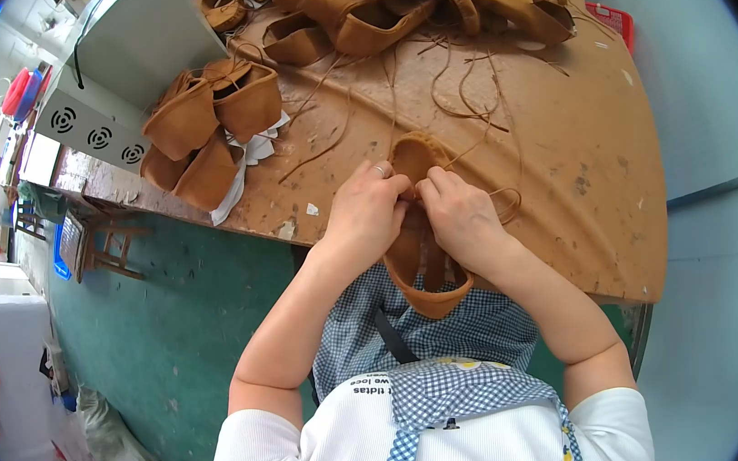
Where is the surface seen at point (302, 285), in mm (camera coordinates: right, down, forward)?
(-67, 55, 270)

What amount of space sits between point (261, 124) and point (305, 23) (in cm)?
22.9

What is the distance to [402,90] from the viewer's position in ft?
1.249

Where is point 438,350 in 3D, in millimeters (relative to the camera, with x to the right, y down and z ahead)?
(103, 174, 373)

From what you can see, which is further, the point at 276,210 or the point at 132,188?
the point at 132,188

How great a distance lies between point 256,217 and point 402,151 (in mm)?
225

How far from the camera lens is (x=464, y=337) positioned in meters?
0.392

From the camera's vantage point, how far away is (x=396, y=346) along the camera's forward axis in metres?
0.380

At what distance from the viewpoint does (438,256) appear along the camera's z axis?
0.347 meters

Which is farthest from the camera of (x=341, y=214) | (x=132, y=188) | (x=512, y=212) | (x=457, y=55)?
(x=132, y=188)

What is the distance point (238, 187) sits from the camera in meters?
0.371

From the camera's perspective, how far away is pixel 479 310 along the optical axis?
422mm

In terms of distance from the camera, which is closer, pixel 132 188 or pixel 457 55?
pixel 457 55

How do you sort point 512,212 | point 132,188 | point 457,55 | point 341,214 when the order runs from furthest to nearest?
1. point 132,188
2. point 457,55
3. point 512,212
4. point 341,214

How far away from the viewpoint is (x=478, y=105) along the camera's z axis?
0.367m

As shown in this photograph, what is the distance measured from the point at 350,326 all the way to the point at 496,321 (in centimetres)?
25.0

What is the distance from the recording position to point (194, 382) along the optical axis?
3.488 feet

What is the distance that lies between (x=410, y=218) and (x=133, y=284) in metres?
1.630

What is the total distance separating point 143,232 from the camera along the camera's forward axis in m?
1.166

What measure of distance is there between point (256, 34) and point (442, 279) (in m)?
0.568

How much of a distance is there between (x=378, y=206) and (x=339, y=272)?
0.074 metres

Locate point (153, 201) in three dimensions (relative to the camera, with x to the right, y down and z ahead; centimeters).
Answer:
(-40.3, -5.9, 40.8)

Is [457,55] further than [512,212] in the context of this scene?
Yes
